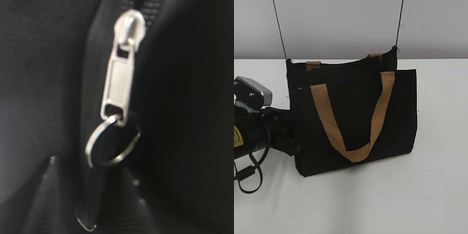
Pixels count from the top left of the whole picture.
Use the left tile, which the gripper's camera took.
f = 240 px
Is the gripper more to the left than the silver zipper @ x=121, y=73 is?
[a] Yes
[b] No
[a]
